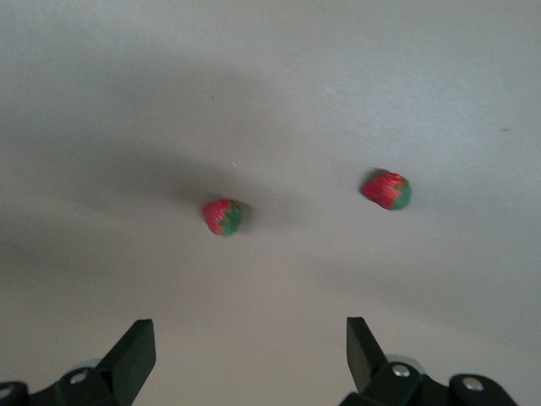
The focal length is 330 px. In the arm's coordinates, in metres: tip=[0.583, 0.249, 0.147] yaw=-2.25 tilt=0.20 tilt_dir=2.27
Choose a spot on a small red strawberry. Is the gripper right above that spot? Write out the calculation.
Small red strawberry: at (222, 213)
Where the gripper would land: (264, 220)
Gap right in the picture ≈ -0.034 m
Gap up in the picture ≈ 0.015 m
Picture right, in the arm's axes = (cos(yaw), sin(yaw)) = (cos(-2.25), sin(-2.25)) = (-0.628, -0.778)
Picture up, in the arm's axes = (-sin(yaw), cos(yaw)) = (0.778, -0.628)
Move = gap right * picture right + gap up * picture up = -0.034 * (-0.628, -0.778) + 0.015 * (0.778, -0.628) = (0.033, 0.017) m
Goal = tip + move = (0.583, 0.249) + (0.033, 0.017) = (0.616, 0.266) m
Length of the move = sqrt(0.033^2 + 0.017^2) = 0.037 m
Lined up (within 0.02 m)? 0.037 >= 0.02, so no
